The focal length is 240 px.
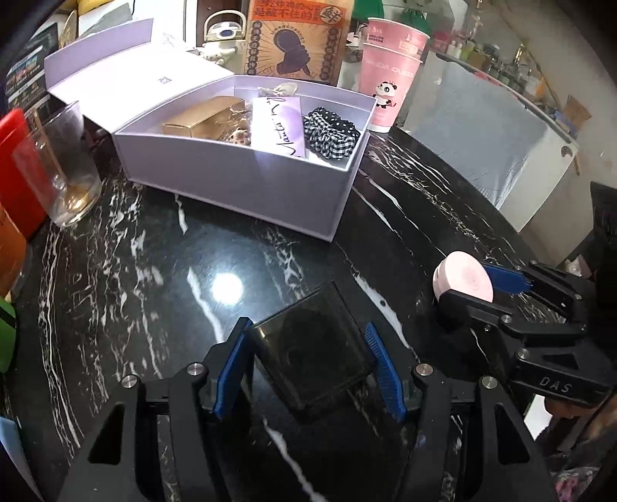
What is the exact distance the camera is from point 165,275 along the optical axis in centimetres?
13.6

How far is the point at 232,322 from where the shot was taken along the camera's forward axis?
127mm

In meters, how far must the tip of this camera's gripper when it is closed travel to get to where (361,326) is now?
0.033

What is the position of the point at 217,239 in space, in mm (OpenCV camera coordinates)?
(-64, -15, 158)

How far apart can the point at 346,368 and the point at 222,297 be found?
8.5cm

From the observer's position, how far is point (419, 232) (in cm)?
18.9

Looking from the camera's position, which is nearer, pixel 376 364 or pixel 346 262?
pixel 376 364

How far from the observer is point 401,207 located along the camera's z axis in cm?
20.5

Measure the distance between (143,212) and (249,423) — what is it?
0.180 m

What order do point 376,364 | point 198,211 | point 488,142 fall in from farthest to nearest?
point 488,142
point 198,211
point 376,364

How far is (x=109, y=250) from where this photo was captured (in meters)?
0.140

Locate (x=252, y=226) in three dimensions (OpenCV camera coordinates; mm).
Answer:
(-41, -25, 169)

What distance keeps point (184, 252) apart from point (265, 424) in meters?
0.120

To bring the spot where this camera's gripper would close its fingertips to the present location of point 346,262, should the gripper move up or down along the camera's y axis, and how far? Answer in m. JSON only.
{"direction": "up", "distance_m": 0.034}

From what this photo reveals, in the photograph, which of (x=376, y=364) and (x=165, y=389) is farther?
(x=376, y=364)

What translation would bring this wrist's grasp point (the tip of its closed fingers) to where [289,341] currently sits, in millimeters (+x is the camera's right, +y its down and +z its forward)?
(-7, -4, -44)

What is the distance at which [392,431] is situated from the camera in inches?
3.91

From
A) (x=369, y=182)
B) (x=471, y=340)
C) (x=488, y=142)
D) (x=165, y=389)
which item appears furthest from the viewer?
(x=488, y=142)

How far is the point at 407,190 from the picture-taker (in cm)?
22.3

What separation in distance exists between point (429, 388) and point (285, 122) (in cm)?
23.2

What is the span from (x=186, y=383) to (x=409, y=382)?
2.98 inches

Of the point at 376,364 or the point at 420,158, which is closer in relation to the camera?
the point at 376,364

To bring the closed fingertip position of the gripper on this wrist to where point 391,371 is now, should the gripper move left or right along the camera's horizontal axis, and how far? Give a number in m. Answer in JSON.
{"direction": "right", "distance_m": 0.030}

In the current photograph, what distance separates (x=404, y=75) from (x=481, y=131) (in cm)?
59.3

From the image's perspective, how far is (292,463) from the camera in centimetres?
8.6

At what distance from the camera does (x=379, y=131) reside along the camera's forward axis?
305 millimetres

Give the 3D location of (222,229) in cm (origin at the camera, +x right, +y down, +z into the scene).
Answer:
(-6.2, -2.3, 16.4)
